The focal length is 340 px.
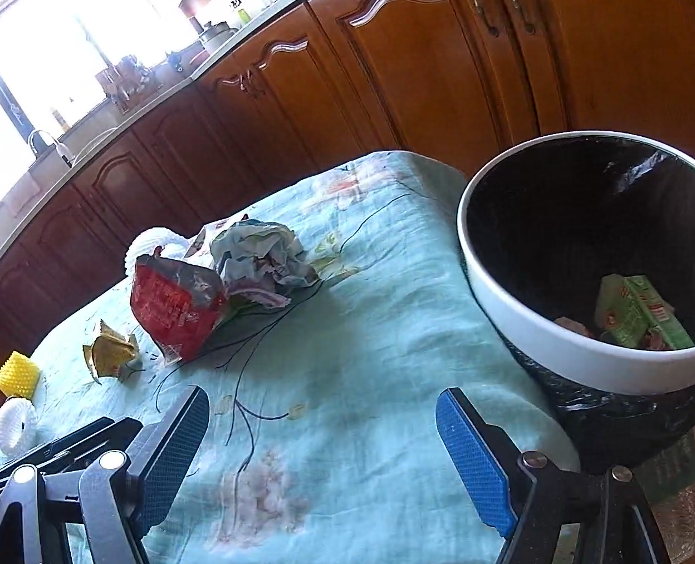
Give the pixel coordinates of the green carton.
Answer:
(641, 317)

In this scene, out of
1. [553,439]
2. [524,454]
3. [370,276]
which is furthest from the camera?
[370,276]

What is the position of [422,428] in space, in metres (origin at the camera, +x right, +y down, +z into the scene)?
(0.034, 0.063, 0.137)

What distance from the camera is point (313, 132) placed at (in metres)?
1.057

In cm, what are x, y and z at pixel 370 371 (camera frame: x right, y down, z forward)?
(1.2, 4.5, 16.9)

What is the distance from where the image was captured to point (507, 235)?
219 mm

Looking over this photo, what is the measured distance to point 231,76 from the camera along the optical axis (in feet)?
3.490

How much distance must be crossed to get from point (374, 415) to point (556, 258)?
0.197 metres

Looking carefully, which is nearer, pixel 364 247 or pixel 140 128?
pixel 364 247

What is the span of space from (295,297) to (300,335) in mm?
37

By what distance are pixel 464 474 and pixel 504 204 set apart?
0.616 ft

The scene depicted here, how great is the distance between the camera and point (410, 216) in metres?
0.249

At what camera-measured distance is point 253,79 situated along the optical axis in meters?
1.008

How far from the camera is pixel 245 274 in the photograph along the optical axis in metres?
0.217

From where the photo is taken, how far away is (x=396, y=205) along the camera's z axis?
0.268m

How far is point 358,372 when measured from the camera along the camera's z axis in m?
0.173

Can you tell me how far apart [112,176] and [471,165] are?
1.391 metres

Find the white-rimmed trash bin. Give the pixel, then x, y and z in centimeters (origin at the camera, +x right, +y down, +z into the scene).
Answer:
(591, 355), at (9.5, 2.7, 10.6)

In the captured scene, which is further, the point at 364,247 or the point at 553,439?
the point at 364,247
